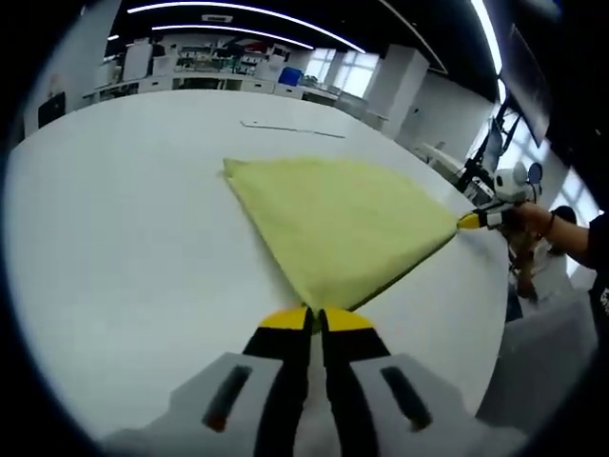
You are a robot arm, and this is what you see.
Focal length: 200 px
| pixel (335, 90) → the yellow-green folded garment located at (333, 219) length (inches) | 213.0 |
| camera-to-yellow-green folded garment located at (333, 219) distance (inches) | 8.1 |
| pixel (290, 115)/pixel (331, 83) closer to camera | pixel (290, 115) |
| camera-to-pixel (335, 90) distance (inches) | 171.4 |
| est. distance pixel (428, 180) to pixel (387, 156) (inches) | 5.9 |
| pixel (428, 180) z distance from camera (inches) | 21.1 |
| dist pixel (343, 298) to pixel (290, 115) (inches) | 23.0 |
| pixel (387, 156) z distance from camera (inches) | 21.7 |
